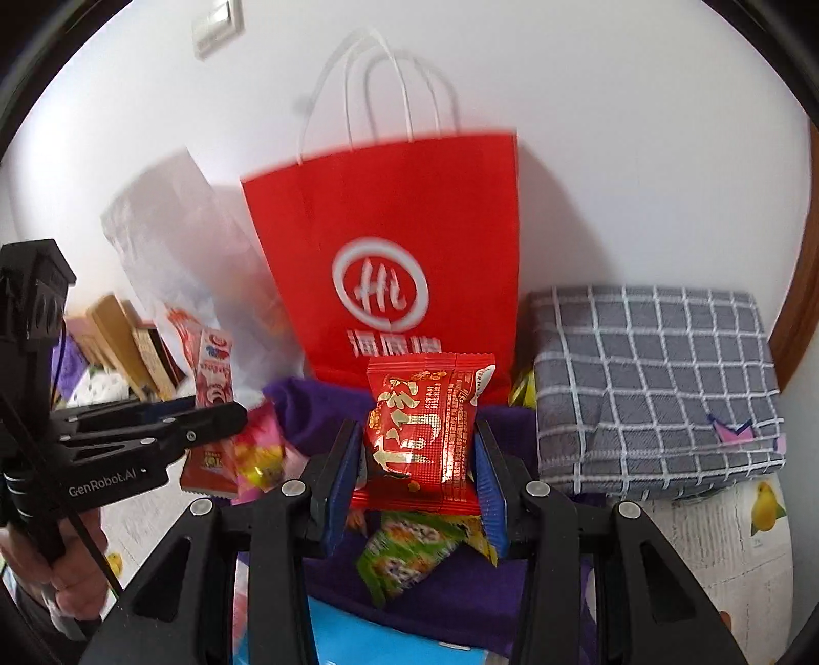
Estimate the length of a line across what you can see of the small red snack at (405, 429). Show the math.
Real size ≈ 3.9 cm
Opposite edges: (365, 425), (471, 436)
Size in pixels = sqrt((471 - 365)^2 + (436 - 425)^2) = 107 px
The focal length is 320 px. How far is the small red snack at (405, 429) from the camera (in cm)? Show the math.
Depth = focal length * real size / size in pixels = 320 * 3.9 / 107 = 11.7 cm
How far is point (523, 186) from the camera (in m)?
0.278
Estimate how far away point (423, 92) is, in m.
0.234
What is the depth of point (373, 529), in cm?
24.1
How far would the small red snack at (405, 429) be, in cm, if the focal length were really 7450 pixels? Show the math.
Depth = focal length * real size / size in pixels = 7450 * 3.9 / 107 = 271.5 cm
